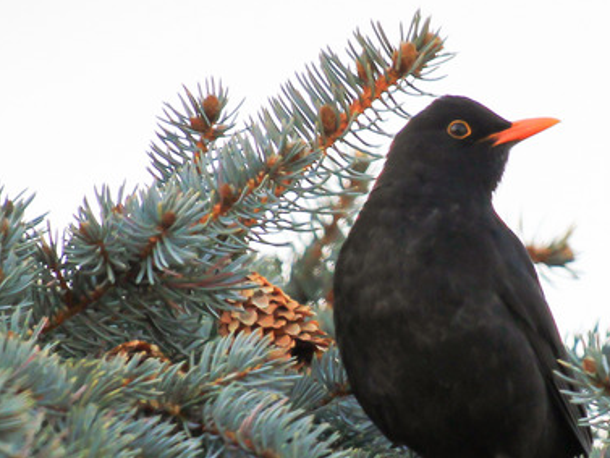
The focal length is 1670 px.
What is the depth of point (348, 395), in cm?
72.1
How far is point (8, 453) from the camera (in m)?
0.402
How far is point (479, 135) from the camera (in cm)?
89.2
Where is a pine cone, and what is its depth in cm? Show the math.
Pixel: (277, 321)
Opposite edges: (238, 300), (327, 347)
Size in pixels = √((327 − 238)² + (347 − 300)²) = 101 px
Real size ≈ 4.3 cm
Depth = focal length × real size / size in pixels = 1670 × 4.3 / 101 = 71.1 cm
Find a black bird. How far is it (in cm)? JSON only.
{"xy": [455, 306], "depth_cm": 78.9}
